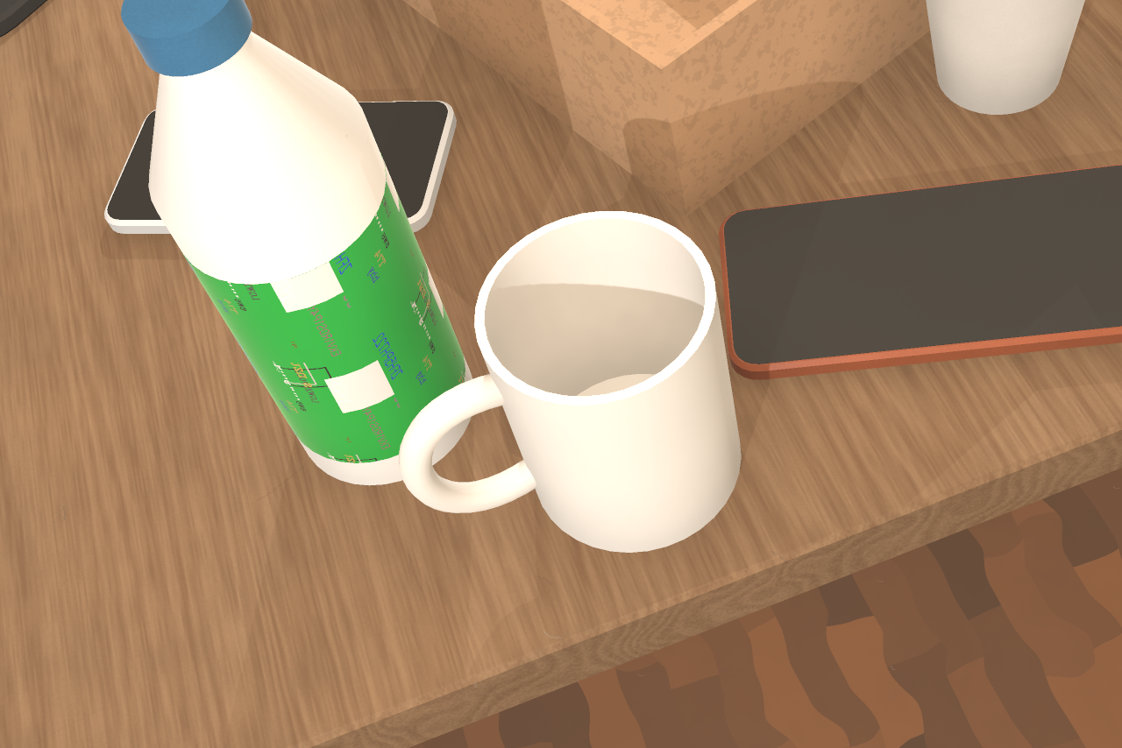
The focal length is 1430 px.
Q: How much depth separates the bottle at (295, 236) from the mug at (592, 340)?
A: 0.086 m
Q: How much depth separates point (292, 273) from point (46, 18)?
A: 0.283 m
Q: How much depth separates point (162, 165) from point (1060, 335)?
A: 0.079 m
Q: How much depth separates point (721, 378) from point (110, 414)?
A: 0.111 m
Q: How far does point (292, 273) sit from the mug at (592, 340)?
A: 0.116 m
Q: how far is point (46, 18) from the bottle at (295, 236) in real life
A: 0.366 m
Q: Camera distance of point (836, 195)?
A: 0.532 m
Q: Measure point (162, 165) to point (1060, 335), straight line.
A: 0.288 m
